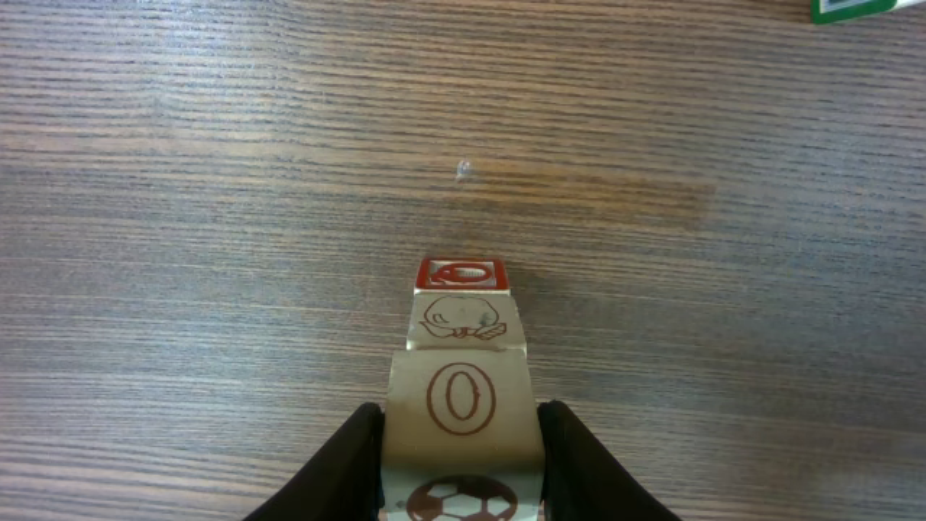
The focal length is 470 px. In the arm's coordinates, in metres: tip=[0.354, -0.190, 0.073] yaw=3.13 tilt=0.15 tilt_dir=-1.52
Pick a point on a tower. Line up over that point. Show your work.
Tower: at (462, 322)
Where the gripper would land: (460, 427)
Offset right in the picture ≈ 0.000 m
Offset up in the picture ≈ 0.010 m
Picture right, in the arm's axes = (cos(yaw), sin(yaw)) = (cos(3.13), sin(3.13)) = (-1.000, 0.012)
Picture up, in the arm's axes = (-sin(yaw), cos(yaw)) = (-0.012, -1.000)
Move = offset right * picture right + offset up * picture up = 0.000 * (-1.000, 0.012) + 0.010 * (-0.012, -1.000) = (0.000, -0.010) m
Goal = tip + move = (0.354, -0.190) + (0.000, -0.010) = (0.354, -0.200) m
Distance to move = sqrt(0.000^2 + (-0.010)^2) = 0.010 m
Lined up already (within 0.02 m)? 0.010 < 0.02, so yes
